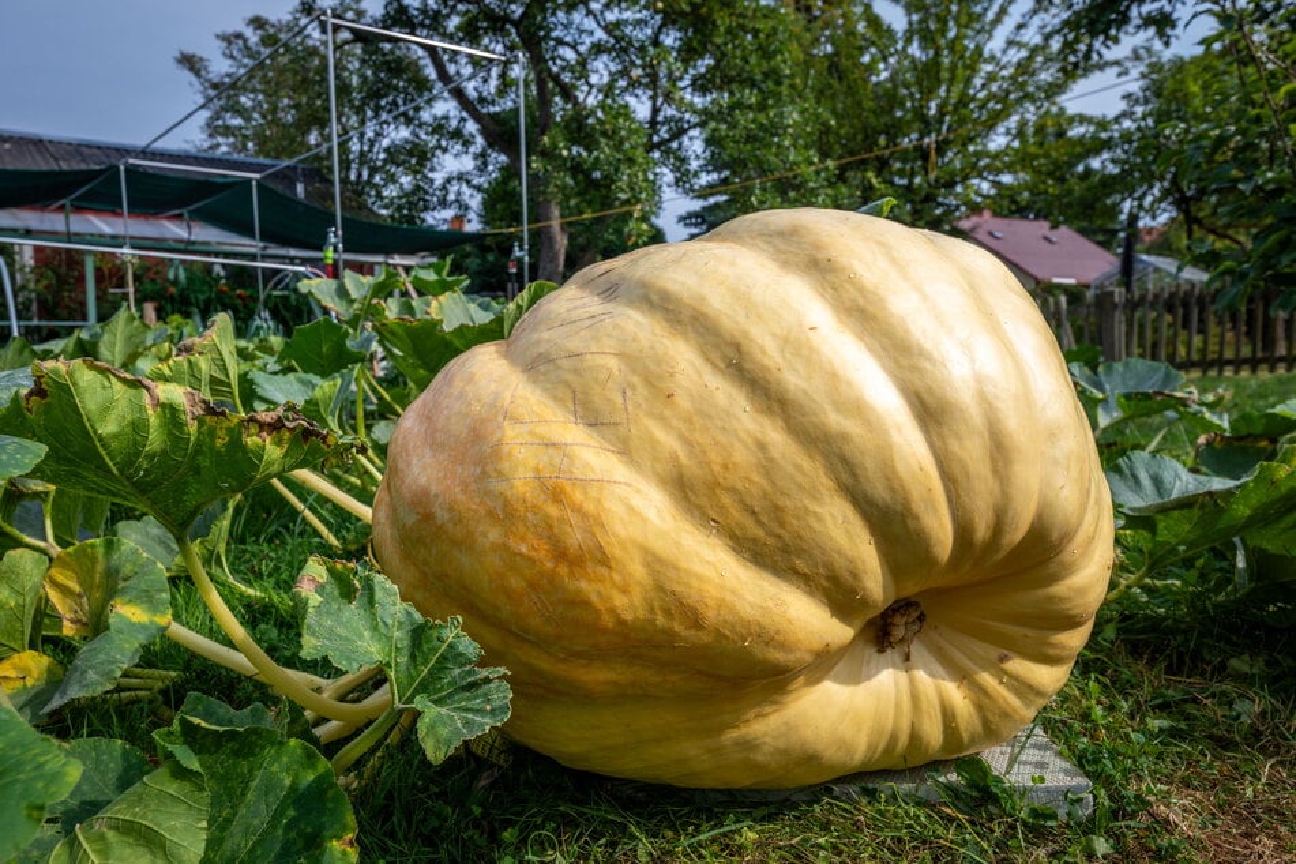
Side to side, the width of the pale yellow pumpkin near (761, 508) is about 1.11 metres.
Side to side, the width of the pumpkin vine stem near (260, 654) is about 0.03 metres.
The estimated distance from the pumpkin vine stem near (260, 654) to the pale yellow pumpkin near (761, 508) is 0.83 metres.
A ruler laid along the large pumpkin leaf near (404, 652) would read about 0.34 metres.
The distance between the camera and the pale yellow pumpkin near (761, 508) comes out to 1.62 metres.
